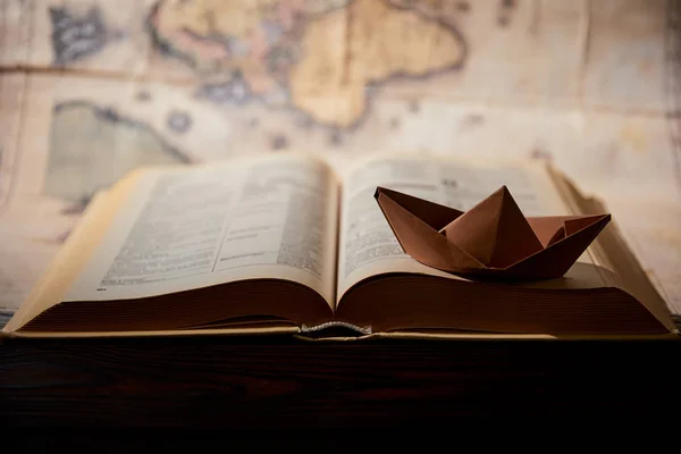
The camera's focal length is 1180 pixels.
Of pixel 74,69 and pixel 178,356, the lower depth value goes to pixel 178,356.
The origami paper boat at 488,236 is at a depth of 24.3 in.
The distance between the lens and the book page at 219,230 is 27.1 in.
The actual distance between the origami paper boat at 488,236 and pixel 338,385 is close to 4.3 in.
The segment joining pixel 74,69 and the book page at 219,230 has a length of 10.7 in.
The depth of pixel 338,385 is 23.9 in.
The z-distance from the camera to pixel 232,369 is 23.9 in.
